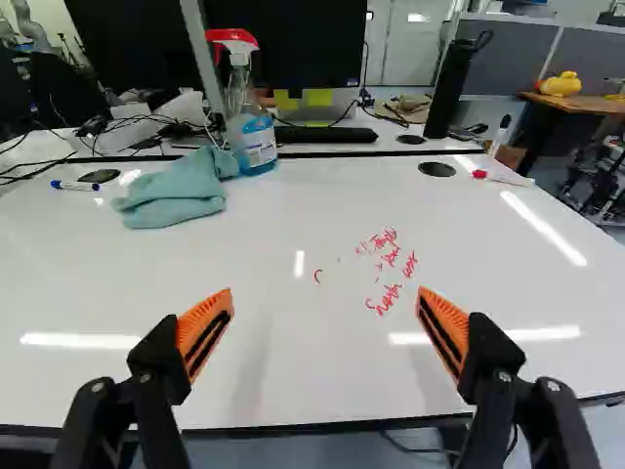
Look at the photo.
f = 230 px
Along the viewing direction, how far away is the crumpled green cloth towel at column 176, row 194 in cm? No need to be exact. Answer in JSON.
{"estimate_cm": 42}
So how far is the crumpled green cloth towel at column 176, row 194 from the glossy white table at column 263, row 226 in cm? No need to be exact. Answer in JSON.
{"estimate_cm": 18}
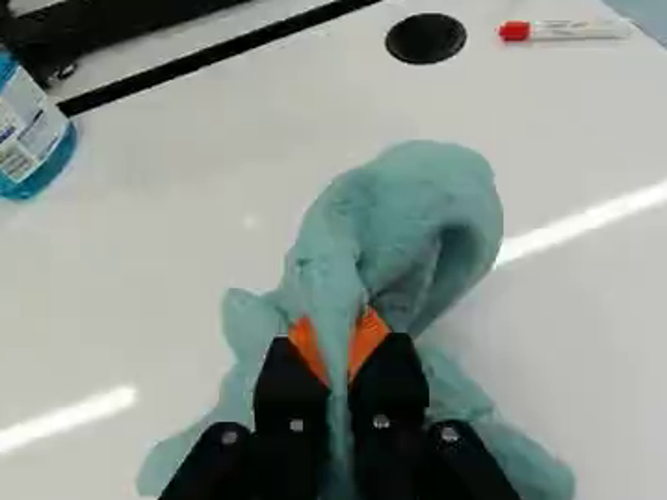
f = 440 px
Along the viewing direction, how far away is the green towel at column 415, row 212 in cm? No need to be exact. Answer in JSON.
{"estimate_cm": 18}
So how far is the marker at column 571, row 32 from the green towel at column 415, row 212 in cm? No need to be exact. Answer in JSON.
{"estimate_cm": 40}
